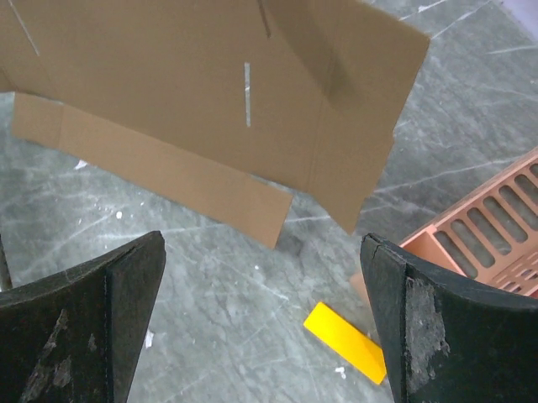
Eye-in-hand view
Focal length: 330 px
- How far forward until the jaws are level with the yellow block near 324,322? Reply in plain English.
- 2.9 centimetres ahead.
- How far should the hand move laterally to line up with the yellow block near 324,322? Reply in plain English.
- 5.0 centimetres to the right, approximately.
- How far is the cardboard near 152,71 from the end of the gripper fingers? Reply in plain English.
- Roughly 22.2 centimetres.
